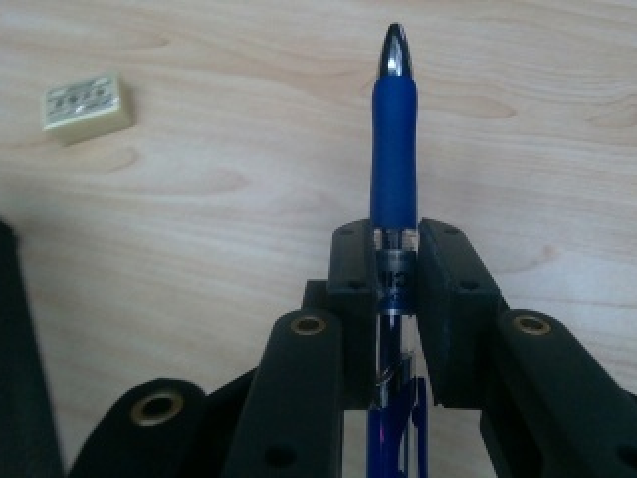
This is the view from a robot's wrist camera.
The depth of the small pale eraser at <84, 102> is 18.6 centimeters.
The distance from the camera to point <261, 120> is 18.6 centimeters.
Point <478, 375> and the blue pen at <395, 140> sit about 5.8 centimeters from each other.
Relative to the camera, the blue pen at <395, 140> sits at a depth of 10.6 centimeters.
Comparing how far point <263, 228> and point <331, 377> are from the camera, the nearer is point <331, 377>.
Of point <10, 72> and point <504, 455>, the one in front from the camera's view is point <504, 455>.
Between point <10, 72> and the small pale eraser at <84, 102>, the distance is 6.4 centimeters.
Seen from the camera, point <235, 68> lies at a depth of 19.9 centimeters.
